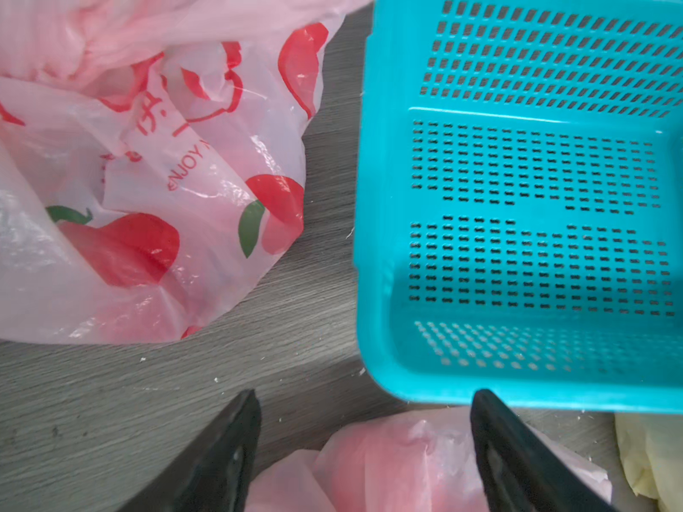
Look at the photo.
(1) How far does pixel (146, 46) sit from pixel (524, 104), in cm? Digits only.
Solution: 29.7
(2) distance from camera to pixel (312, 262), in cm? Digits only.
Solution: 25.2
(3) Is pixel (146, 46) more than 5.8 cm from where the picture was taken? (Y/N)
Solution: Y
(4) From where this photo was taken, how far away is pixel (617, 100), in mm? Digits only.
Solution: 246
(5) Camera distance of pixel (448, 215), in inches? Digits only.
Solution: 9.9
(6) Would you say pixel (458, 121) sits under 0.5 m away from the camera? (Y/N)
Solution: Y
